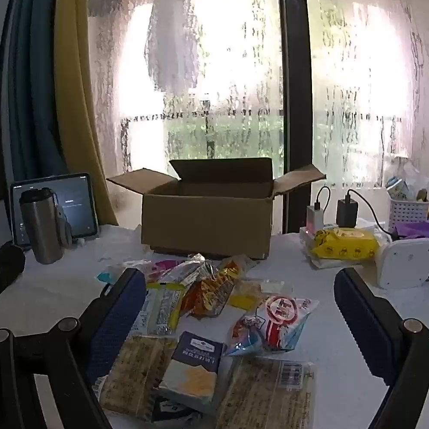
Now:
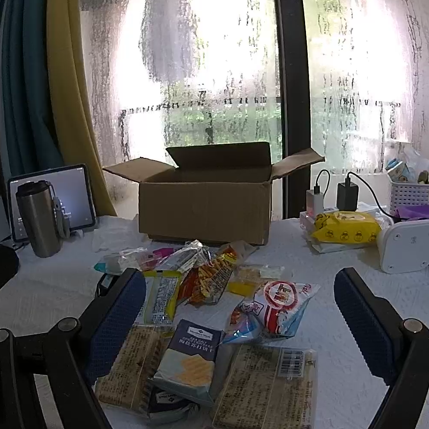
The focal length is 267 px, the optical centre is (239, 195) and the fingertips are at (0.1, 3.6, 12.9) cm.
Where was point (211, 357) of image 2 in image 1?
[213, 368]
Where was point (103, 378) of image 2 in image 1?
[107, 383]
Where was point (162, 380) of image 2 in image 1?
[166, 390]
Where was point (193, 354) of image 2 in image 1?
[197, 365]
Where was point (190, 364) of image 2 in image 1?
[194, 375]
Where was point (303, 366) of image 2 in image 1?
[302, 378]
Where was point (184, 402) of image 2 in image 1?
[187, 411]
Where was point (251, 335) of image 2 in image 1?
[253, 348]
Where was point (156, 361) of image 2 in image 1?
[160, 371]
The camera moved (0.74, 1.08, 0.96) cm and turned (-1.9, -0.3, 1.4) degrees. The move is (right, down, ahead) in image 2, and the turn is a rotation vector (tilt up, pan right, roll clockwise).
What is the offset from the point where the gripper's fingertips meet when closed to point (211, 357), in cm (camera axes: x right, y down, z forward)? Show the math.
Same point in image 1: (213, 368)
Lens distortion: too large to triangulate
Depth ≈ 24.1 cm
Right of the camera ≈ -3.0 cm
Down from the camera ≈ 16.9 cm
Offset = (right, down, depth) − fingertips = (-3.0, 16.9, 24.1) − (0.1, 3.6, 12.9) = (-3.1, 13.3, 11.2) cm
Between the fingers? no
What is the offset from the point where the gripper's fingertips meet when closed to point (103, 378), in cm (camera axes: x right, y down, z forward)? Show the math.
Same point in image 1: (107, 383)
Lens distortion: too large to triangulate
Depth ≈ 19.1 cm
Right of the camera ≈ -13.5 cm
Down from the camera ≈ 18.1 cm
Offset = (right, down, depth) − fingertips = (-13.5, 18.1, 19.1) − (0.1, 3.6, 12.9) = (-13.6, 14.5, 6.2) cm
Between the fingers? no
